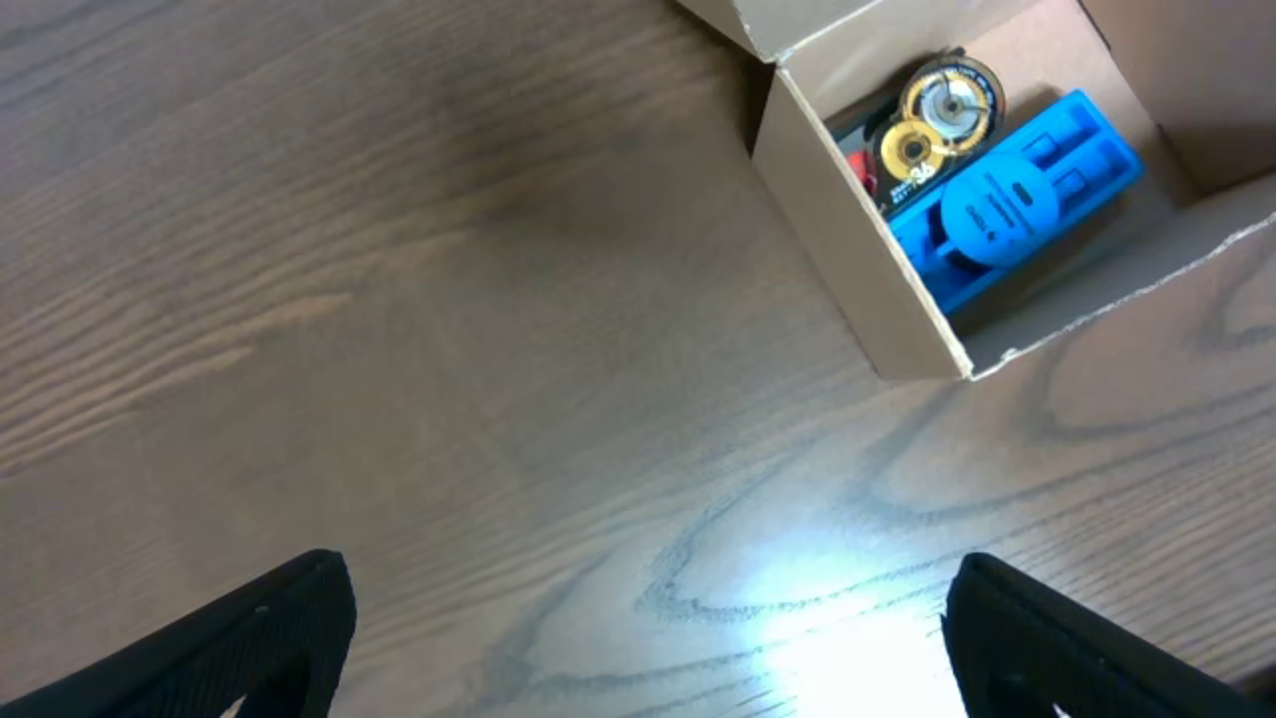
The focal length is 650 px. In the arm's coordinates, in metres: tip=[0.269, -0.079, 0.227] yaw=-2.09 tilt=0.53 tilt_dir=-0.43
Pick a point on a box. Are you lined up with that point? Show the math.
Box: at (1171, 58)
Where the gripper would land: (663, 461)
Offset right in the picture ~ 0.235 m
Offset up in the picture ~ 0.192 m
Picture right, in the arm's axes = (cos(yaw), sin(yaw)) = (cos(-2.09), sin(-2.09)) = (-0.496, -0.868)
Picture up, in the arm's axes = (-sin(yaw), cos(yaw)) = (0.868, -0.496)
Move = offset right * picture right + offset up * picture up = 0.235 * (-0.496, -0.868) + 0.192 * (0.868, -0.496) = (0.050, -0.299) m
New position = tip + move = (0.269, -0.079) + (0.050, -0.299) = (0.319, -0.378) m
Distance to move = sqrt(0.050**2 + (-0.299)**2) = 0.303 m
Lined up (within 0.02 m)? 0.303 >= 0.02, so no
